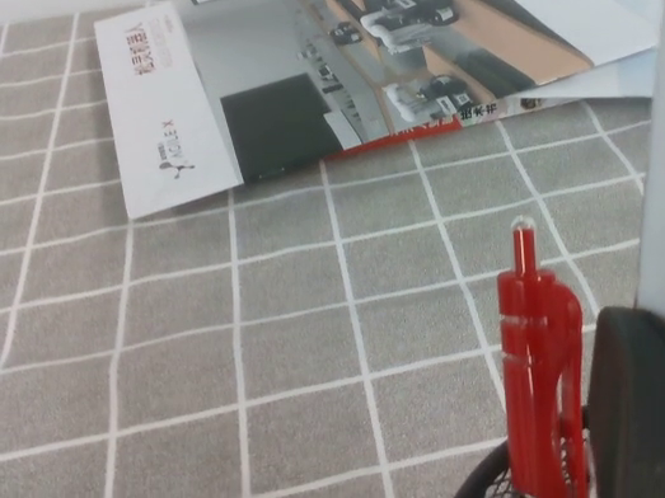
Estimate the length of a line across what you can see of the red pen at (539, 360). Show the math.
True size: about 1.5 cm
Opposite edges: (502, 363), (582, 358)
Size in the image = sqrt((582 - 502)^2 + (363 - 358)^2) = 80 px
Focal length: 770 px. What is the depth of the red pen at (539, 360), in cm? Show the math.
Distance from the camera = focal length * true size / size in the image = 770 * 1.5 / 80 = 14.4 cm
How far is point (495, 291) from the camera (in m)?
0.324
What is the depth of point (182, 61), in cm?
45.4
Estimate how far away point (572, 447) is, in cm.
14.9
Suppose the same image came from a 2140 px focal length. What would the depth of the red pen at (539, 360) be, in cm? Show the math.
Distance from the camera = focal length * true size / size in the image = 2140 * 1.5 / 80 = 40.1 cm
